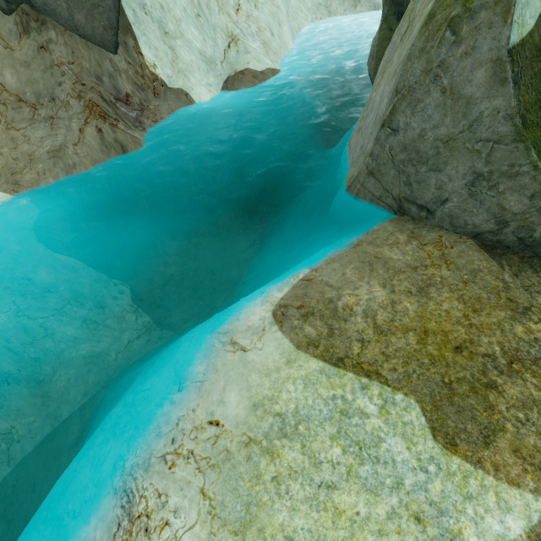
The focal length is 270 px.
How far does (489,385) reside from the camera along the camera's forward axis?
4.95m

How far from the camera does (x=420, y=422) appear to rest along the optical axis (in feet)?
15.4

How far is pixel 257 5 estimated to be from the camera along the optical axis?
1944cm

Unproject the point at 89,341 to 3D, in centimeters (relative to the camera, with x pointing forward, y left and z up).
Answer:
(1153, 773, -304)

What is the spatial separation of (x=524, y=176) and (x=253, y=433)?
7748mm

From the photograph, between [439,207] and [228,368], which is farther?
[439,207]

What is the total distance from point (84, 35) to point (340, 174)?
13709mm

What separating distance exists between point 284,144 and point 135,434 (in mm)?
17220

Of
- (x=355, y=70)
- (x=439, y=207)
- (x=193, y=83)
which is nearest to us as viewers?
(x=439, y=207)

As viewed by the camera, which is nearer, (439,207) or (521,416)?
(521,416)

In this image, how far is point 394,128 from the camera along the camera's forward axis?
22.8ft

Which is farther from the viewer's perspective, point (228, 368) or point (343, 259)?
point (343, 259)

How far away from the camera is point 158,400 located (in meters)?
5.97

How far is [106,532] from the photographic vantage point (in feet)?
14.6

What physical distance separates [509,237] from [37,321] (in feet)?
52.3

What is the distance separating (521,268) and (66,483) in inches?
438

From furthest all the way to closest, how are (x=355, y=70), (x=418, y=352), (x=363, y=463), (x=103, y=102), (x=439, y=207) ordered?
(x=355, y=70) > (x=103, y=102) > (x=439, y=207) > (x=418, y=352) > (x=363, y=463)

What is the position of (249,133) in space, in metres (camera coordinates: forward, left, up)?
(16.95, 1.30, 8.61)

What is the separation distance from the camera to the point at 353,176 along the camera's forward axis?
8.96 m

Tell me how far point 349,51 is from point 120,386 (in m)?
35.4

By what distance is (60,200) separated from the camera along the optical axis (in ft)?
40.4

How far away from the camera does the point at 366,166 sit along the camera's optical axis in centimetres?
821

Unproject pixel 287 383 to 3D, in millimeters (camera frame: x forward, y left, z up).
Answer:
(5383, -345, -2246)
